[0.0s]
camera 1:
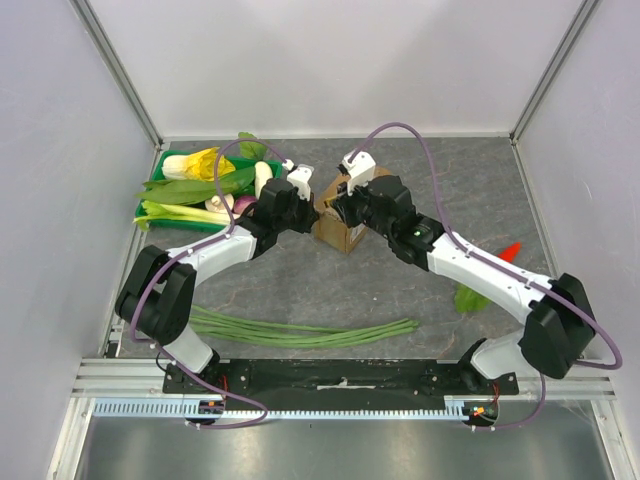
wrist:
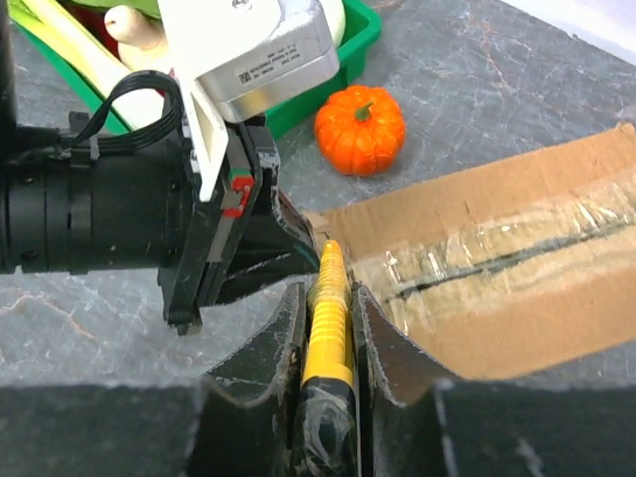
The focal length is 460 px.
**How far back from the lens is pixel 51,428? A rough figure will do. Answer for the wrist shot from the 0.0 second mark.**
It's about 3 cm away.

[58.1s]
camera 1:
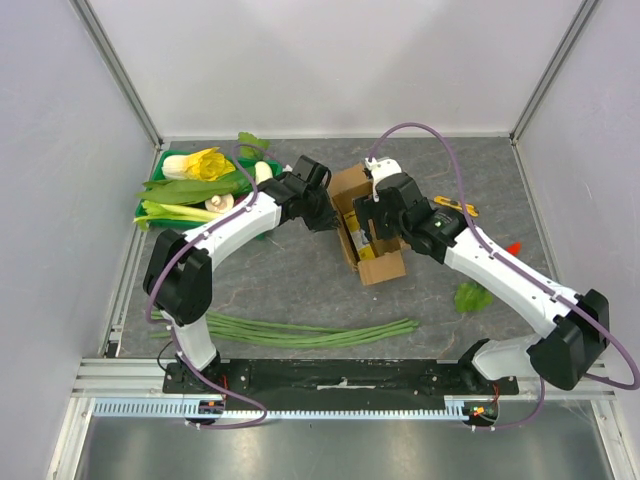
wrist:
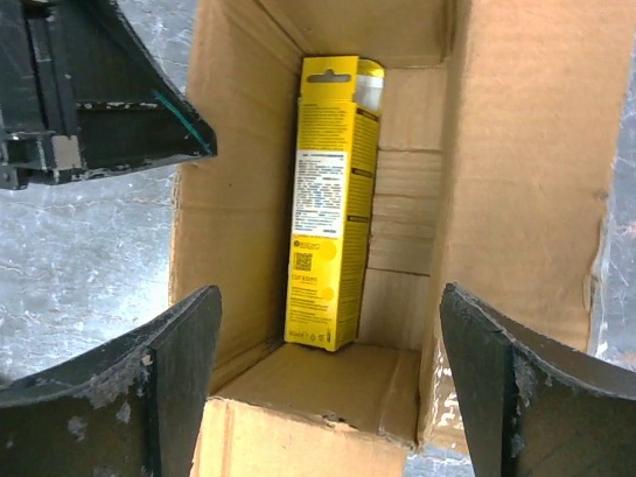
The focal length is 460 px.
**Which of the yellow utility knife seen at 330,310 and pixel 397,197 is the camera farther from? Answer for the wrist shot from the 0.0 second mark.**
Farther: pixel 397,197

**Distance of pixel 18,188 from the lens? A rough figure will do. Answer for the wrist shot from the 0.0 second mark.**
Somewhere near 16 cm.

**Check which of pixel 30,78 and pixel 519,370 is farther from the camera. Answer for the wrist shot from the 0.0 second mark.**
Probably pixel 30,78.

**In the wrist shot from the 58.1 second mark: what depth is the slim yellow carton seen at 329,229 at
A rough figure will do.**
Around 29 cm.

